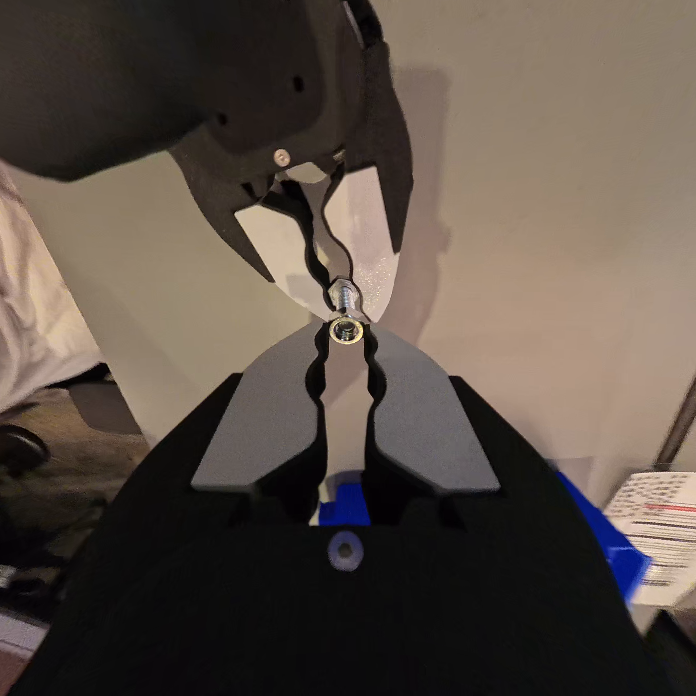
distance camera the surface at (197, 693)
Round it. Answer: 4 cm
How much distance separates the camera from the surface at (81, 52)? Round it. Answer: 3 cm
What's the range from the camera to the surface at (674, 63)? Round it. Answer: 19 cm
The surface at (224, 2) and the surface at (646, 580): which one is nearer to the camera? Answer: The surface at (224, 2)
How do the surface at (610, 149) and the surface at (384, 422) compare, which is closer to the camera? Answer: The surface at (384, 422)
